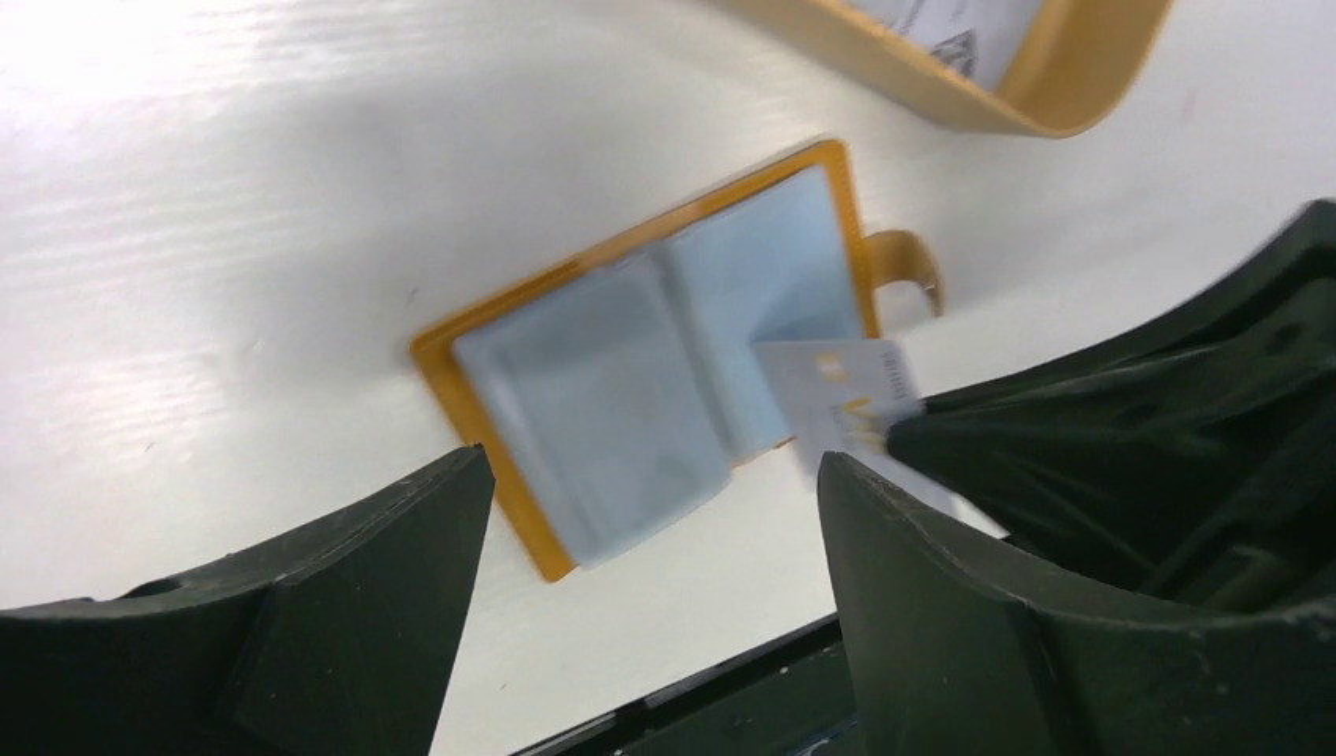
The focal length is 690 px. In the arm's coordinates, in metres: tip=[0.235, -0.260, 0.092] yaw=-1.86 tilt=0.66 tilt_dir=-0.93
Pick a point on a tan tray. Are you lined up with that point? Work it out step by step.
Tan tray: at (1087, 46)
Going straight down, the gripper lands at: (561, 356)
Error right in the image ≈ 0.193 m
Error up in the image ≈ 0.094 m
Image right, in the arm's axes = (cos(yaw), sin(yaw)) = (cos(-1.86), sin(-1.86)) = (-0.285, -0.958)
Image up, in the arm's axes = (-sin(yaw), cos(yaw)) = (0.958, -0.285)
Move = error right × image right + error up × image up = 0.193 × (-0.285, -0.958) + 0.094 × (0.958, -0.285) = (0.035, -0.212) m
Goal = tip + move = (0.235, -0.260) + (0.035, -0.212) = (0.270, -0.472) m
Length of the move = √(0.035² + (-0.212)²) = 0.215 m
Lined up (within 0.02 m)? 0.215 ≥ 0.02, so no
